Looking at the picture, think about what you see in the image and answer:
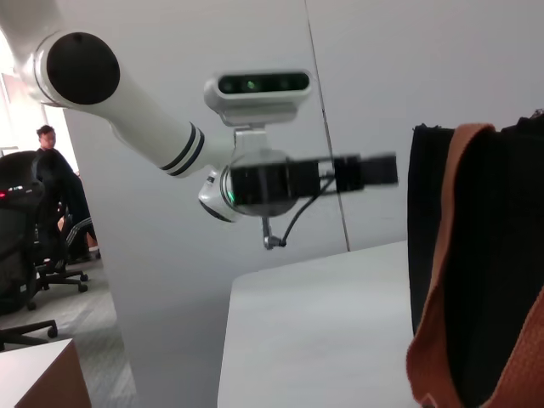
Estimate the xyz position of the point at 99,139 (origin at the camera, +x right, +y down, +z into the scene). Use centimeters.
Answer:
(-27.9, -10.2, 80.9)

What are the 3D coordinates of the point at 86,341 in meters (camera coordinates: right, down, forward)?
(-0.936, 0.665, 2.538)

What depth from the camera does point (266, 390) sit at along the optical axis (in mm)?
437

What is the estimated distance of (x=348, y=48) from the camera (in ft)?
2.66

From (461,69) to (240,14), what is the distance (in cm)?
36.0

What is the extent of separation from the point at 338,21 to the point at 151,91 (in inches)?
12.21

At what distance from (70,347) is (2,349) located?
4.839 feet

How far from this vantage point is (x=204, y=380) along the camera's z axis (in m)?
0.87

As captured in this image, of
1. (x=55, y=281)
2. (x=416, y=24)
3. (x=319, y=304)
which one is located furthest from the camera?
(x=55, y=281)

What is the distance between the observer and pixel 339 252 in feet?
2.81

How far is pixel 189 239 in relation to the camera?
2.745 ft

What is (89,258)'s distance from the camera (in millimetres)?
4223

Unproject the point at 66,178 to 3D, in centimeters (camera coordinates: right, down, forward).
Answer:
(-140.5, -18.2, 345.4)

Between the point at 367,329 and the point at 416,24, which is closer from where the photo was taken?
the point at 367,329

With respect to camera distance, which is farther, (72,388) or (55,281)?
(55,281)

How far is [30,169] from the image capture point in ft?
9.26

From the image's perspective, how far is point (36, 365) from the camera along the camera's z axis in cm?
120.4

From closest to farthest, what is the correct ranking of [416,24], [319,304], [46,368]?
[319,304]
[416,24]
[46,368]

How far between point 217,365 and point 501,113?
62.5 centimetres

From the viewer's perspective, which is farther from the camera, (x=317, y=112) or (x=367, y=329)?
(x=317, y=112)

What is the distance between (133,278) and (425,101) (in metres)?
0.55

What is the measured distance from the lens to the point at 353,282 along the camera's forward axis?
0.67 m

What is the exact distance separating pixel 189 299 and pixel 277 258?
6.27 inches
